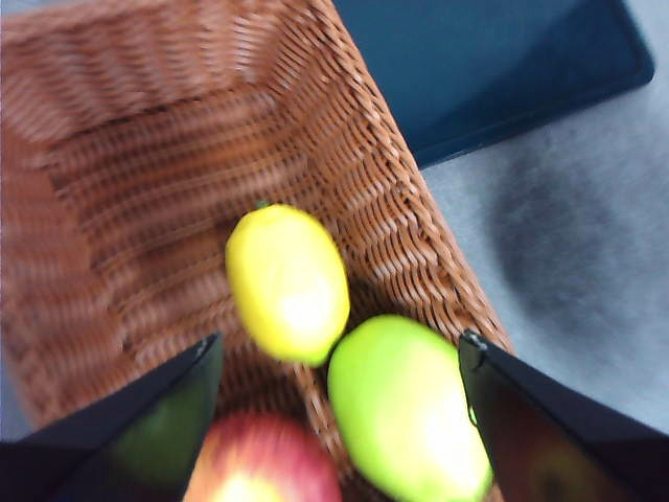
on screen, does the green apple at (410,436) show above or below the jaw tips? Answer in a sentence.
The green apple at (410,436) appears below the jaw tips in the picture.
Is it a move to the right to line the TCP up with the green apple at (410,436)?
yes
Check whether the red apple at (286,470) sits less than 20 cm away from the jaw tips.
yes
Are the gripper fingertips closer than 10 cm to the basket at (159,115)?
no
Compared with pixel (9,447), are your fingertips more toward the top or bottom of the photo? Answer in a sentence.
The fingertips are closer to the top edge than pixel (9,447).
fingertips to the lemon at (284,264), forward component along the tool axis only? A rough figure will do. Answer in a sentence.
To be level with the lemon at (284,264), the gripper must still advance 9 cm.
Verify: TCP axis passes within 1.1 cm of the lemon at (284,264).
no
